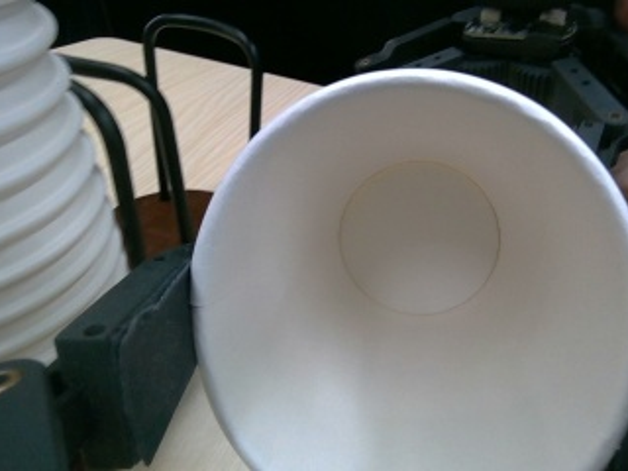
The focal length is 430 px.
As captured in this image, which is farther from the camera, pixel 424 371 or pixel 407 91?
pixel 424 371

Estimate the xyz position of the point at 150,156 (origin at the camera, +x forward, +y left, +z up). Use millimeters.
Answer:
(367, 136, 66)

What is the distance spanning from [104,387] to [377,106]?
0.204 ft

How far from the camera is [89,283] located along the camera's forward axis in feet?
0.471

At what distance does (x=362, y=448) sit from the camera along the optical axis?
3.47 inches

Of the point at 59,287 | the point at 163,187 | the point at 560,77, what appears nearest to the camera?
the point at 59,287

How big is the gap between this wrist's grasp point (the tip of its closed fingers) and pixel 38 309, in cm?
10.0

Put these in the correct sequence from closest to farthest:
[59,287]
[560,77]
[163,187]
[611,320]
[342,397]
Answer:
[611,320]
[342,397]
[59,287]
[560,77]
[163,187]

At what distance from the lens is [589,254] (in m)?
0.073

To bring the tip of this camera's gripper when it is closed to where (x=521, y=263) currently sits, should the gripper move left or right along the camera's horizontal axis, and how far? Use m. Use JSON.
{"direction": "right", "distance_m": 0.029}

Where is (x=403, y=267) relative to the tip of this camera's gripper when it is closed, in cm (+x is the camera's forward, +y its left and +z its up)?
(0.2, -0.6, -0.1)

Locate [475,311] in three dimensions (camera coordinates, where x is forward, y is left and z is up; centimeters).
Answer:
(10.6, -4.1, -1.9)

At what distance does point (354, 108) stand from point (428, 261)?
0.173 feet

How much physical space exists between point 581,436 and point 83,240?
0.140 m

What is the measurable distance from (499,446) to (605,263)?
0.134 ft

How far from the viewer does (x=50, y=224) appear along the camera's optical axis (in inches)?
4.86

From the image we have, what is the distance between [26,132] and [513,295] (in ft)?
0.407

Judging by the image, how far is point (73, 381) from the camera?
0.212ft

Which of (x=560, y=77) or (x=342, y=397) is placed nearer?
(x=342, y=397)

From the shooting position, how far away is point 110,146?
0.486ft

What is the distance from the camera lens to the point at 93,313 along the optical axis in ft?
0.227

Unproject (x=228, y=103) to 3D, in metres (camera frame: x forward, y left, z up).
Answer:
(0.466, 0.091, 0.143)

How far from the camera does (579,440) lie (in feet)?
0.231

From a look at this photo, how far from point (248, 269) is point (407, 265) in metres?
0.046

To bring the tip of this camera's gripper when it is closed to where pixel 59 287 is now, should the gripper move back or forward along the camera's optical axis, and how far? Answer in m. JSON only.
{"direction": "forward", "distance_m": 0.019}

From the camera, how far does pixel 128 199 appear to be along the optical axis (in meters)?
0.162

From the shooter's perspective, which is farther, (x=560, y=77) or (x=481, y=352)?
(x=560, y=77)
